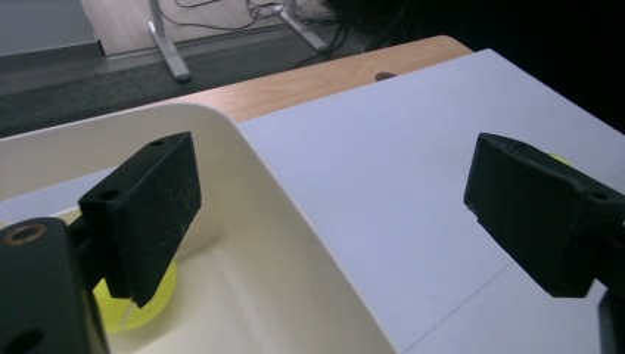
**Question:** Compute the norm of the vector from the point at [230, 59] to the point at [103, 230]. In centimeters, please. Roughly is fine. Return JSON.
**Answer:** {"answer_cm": 178}

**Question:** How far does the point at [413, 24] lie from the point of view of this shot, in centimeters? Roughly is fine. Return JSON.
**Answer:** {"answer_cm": 156}

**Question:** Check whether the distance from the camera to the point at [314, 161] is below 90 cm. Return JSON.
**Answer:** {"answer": true}

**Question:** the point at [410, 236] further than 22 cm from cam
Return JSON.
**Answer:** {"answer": true}

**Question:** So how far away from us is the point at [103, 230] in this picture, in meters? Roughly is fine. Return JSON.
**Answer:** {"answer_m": 0.06}

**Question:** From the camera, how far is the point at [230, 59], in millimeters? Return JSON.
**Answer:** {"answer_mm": 1682}

